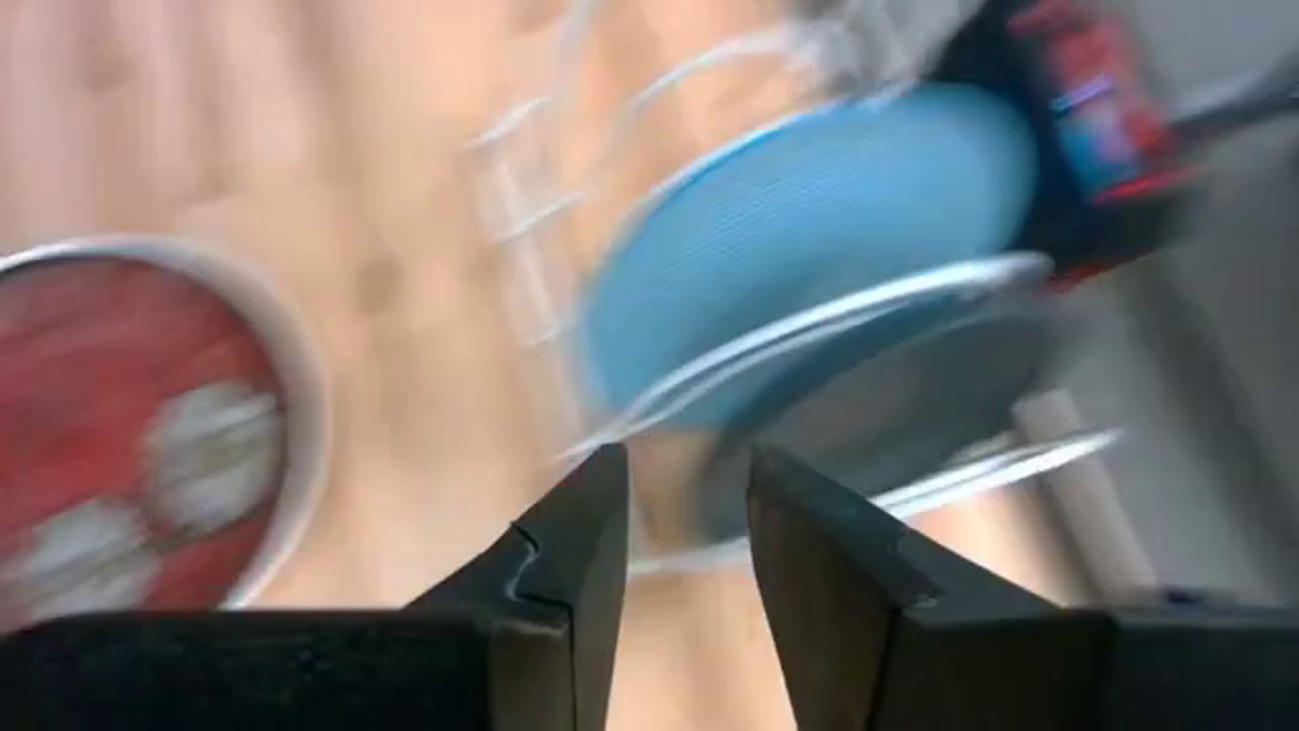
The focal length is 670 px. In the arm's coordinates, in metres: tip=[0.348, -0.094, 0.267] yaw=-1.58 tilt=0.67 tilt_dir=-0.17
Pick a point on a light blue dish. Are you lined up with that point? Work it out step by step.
Light blue dish: at (873, 193)
Spot straight below the gripper: (604, 539)
Error right in the image ~ 0.089 m
Error up in the image ~ 0.121 m
Image right, in the arm's axes = (cos(yaw), sin(yaw)) = (cos(-1.58), sin(-1.58)) = (-0.009, -1.000)
Image up, in the arm's axes = (-sin(yaw), cos(yaw)) = (1.000, -0.009)
Move = error right * image right + error up * image up = 0.089 * (-0.009, -1.000) + 0.121 * (1.000, -0.009) = (0.120, -0.090) m
New position = tip + move = (0.348, -0.094) + (0.120, -0.090) = (0.468, -0.184) m
Length of the move = sqrt(0.120**2 + (-0.090)**2) = 0.150 m
Lined up (within 0.02 m)? 0.150 >= 0.02, so no
